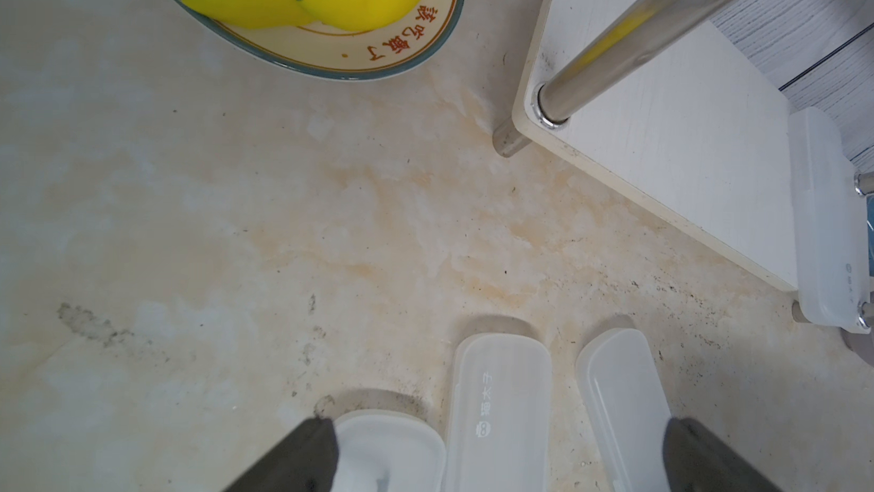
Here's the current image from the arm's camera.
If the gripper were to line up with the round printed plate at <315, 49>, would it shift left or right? left
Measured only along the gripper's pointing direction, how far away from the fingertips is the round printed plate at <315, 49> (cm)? ~17.8 centimetres
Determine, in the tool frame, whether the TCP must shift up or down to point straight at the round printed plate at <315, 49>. up
